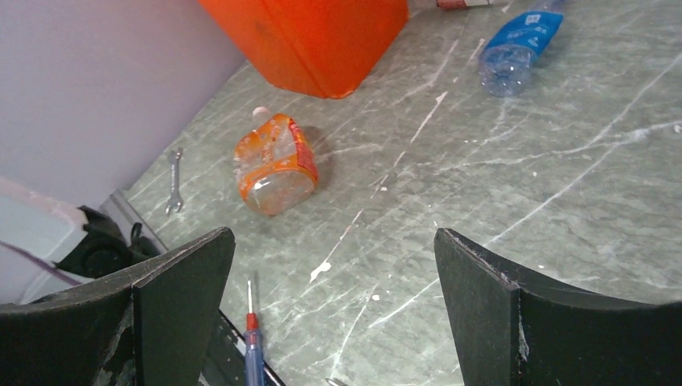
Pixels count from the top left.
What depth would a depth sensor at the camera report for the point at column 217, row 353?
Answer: The point at column 217, row 353 sits about 43.3 centimeters away.
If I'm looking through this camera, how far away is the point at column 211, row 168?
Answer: Estimated at 63.9 centimeters.
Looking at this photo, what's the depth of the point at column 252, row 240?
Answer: 50.9 centimeters, roughly.
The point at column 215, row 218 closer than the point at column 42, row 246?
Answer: no
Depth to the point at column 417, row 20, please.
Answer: Looks like 61.9 centimeters.
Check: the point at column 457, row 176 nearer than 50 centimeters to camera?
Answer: yes
